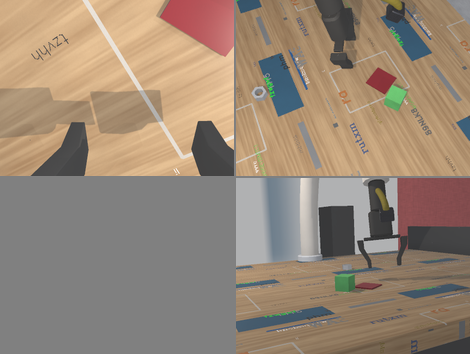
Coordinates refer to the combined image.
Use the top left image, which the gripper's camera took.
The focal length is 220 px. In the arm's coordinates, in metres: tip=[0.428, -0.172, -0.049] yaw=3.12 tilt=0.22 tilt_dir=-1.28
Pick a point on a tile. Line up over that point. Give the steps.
Tile: at (204, 21)
Spot straight below the gripper: (139, 110)
Gap right in the picture ≈ 0.037 m
Gap up in the picture ≈ 0.061 m
Picture right, in the arm's axes = (cos(yaw), sin(yaw)) = (cos(3.12), sin(3.12)) = (-1.000, 0.022)
Picture up, in the arm's axes = (-sin(yaw), cos(yaw)) = (-0.022, -1.000)
Move = gap right * picture right + gap up * picture up = 0.037 * (-1.000, 0.022) + 0.061 * (-0.022, -1.000) = (-0.038, -0.060) m
Goal = tip + move = (0.428, -0.172) + (-0.038, -0.060) = (0.390, -0.232) m
Length of the move = sqrt((-0.038)^2 + (-0.060)^2) = 0.071 m
Lined up before moving (within 0.02 m)? 0.071 >= 0.02, so no
